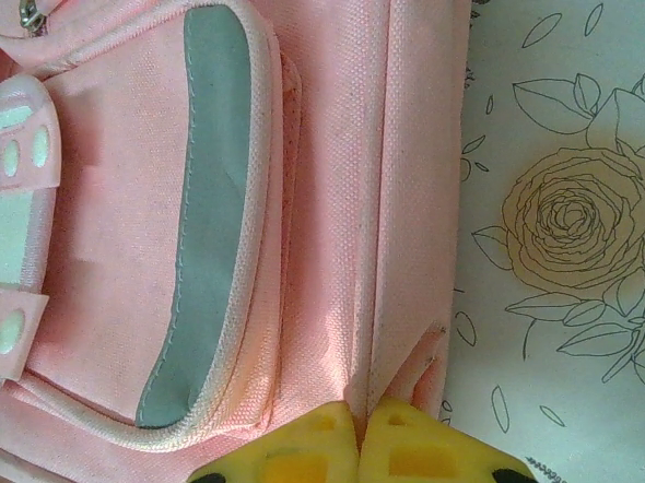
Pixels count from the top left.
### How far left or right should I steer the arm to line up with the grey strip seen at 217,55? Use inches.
left 1.3in

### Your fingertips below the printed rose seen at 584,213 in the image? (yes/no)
yes

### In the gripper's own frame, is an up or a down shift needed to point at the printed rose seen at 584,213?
up

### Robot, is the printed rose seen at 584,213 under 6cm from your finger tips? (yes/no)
no

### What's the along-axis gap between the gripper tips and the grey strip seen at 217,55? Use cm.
approximately 4.0cm

